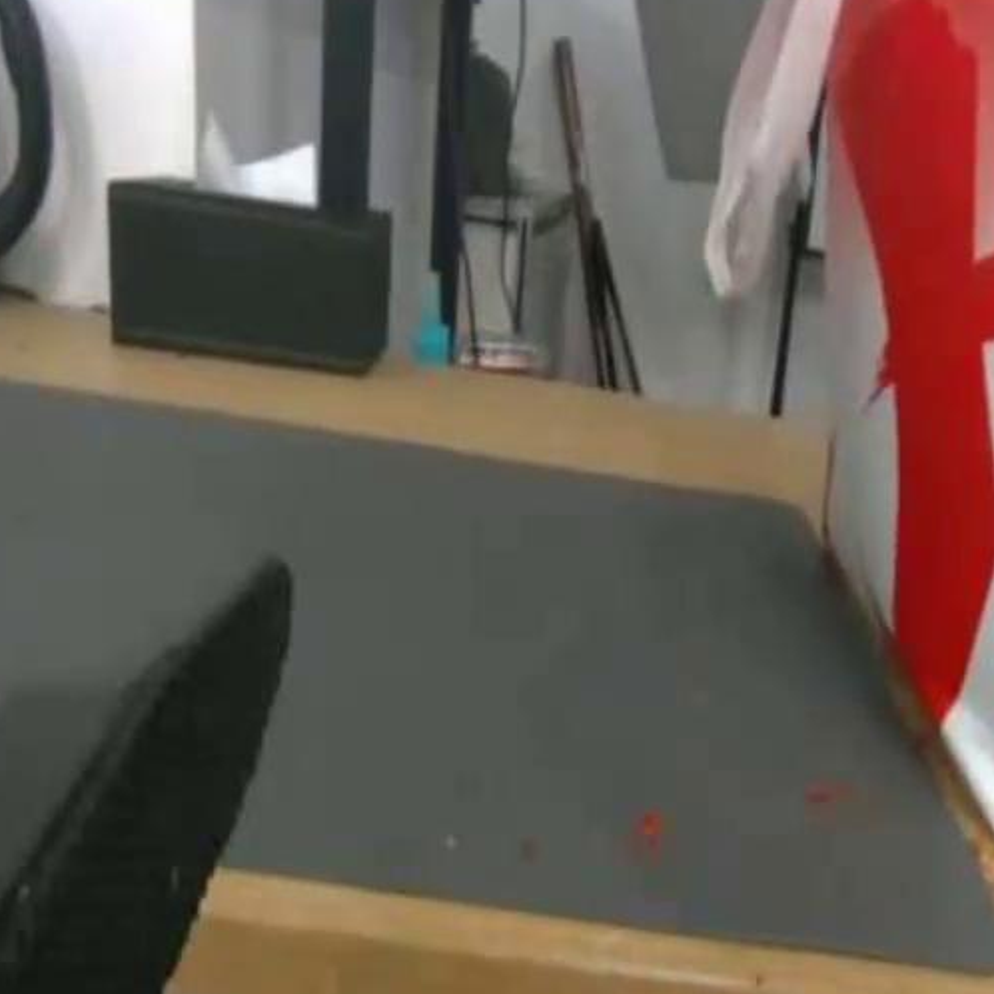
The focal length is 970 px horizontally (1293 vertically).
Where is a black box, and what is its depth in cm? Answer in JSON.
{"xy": [216, 272], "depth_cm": 77.2}
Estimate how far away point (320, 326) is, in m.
0.794
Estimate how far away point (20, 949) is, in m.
0.066
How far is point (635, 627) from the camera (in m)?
0.440
